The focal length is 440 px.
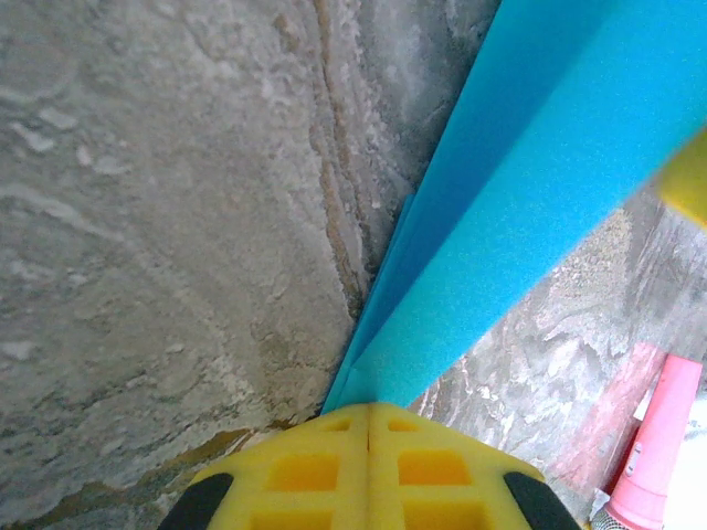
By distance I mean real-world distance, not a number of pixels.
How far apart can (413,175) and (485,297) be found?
30 mm

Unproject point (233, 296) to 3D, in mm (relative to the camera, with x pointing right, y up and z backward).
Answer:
(-18, -5, -63)

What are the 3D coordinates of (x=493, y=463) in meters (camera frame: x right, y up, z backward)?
(0.020, -0.030, -0.065)

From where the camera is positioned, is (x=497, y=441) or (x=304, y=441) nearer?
(x=304, y=441)

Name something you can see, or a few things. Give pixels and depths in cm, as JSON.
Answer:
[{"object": "pink-and-red stick", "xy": [661, 441], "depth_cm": 31.9}]

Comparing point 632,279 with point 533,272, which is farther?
point 632,279

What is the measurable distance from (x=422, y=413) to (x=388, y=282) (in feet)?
0.15

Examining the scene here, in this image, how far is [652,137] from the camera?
0.08 meters

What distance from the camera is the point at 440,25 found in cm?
7.2

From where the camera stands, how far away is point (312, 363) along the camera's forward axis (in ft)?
0.26

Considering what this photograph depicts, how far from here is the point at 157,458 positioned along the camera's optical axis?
0.06 meters

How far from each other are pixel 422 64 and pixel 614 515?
385 mm

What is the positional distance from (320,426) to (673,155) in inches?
3.56

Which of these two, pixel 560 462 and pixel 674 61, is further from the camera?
pixel 560 462

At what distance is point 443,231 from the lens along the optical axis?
0.08 metres

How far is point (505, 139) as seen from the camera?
0.07 meters

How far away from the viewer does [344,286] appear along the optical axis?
0.08 m

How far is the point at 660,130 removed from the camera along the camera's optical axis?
0.253 ft
